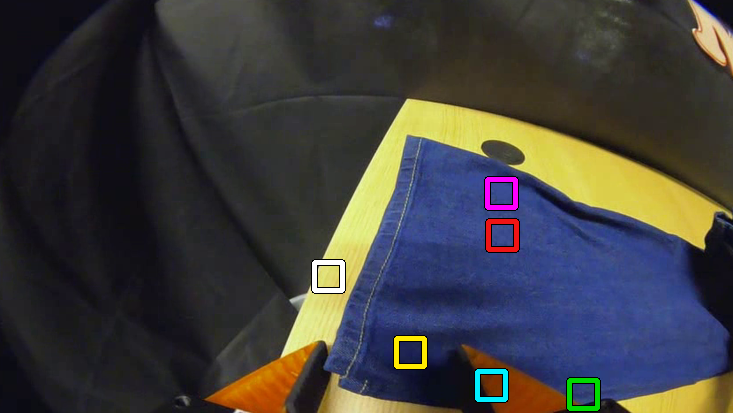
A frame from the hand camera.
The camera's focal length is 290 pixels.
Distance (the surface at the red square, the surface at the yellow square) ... 11.6 cm
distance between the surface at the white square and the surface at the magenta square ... 15.5 cm
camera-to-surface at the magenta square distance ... 21.1 cm
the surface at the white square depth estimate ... 16.4 cm
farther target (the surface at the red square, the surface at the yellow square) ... The surface at the red square
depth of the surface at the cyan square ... 7.3 cm
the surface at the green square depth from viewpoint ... 8.5 cm
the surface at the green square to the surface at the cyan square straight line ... 8.9 cm
